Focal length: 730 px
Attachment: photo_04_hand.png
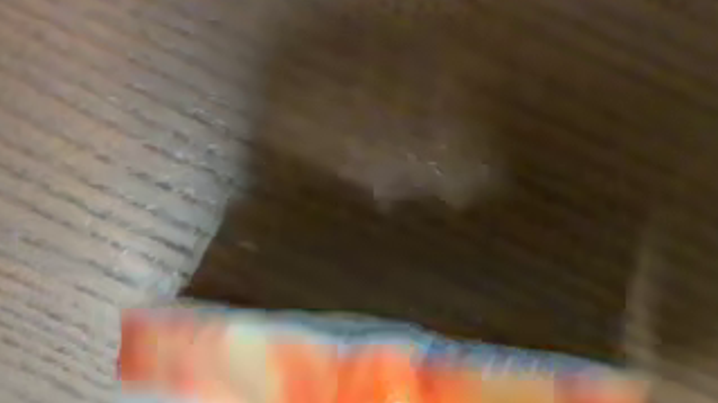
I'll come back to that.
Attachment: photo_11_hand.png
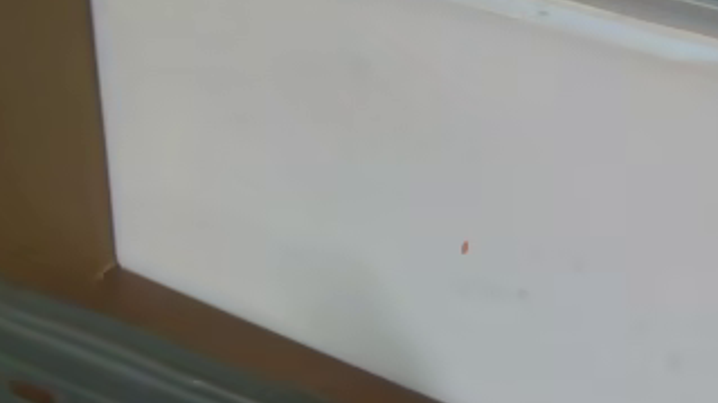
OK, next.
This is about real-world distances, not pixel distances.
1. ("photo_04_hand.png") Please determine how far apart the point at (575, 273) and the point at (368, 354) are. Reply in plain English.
The segment joining the point at (575, 273) and the point at (368, 354) has a length of 40 millimeters.
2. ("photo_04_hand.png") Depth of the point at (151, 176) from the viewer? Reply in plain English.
The image puts the point at (151, 176) at a depth of 113 millimeters.
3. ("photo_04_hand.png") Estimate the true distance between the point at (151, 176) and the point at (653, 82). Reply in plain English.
The estimated distance from the point at (653, 82) to the point at (151, 176) is 74 millimeters.
